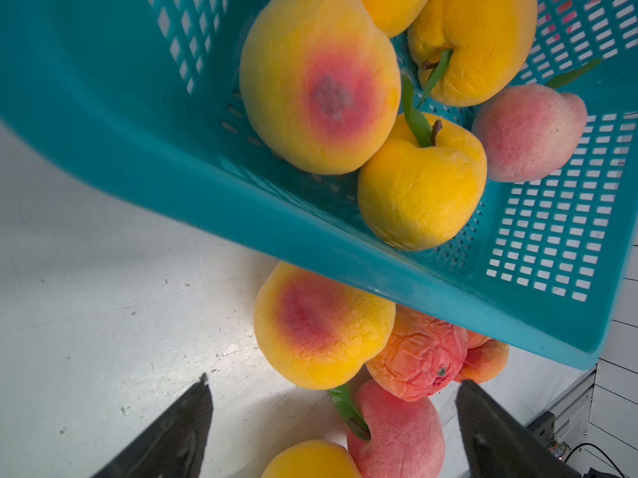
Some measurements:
Q: depth of pixel (443,408)
Use inches.
A: 11.5 in
Q: Distance from camera to pixel (434,289): does it exceed 2 in? True or false?
A: True
Q: Which one is closer to the lens, pixel (572,380) or pixel (112,177), in this image?
A: Pixel (112,177)
Q: At what distance from the camera does pixel (543,251) appear? Use inches.
A: 9.5 in
Q: So is pixel (261,345) further from the camera than 4 in, would you say? True or false?
A: True
Q: Give the depth of pixel (7,342) relative to the camera. Use inches.
A: 4.8 in
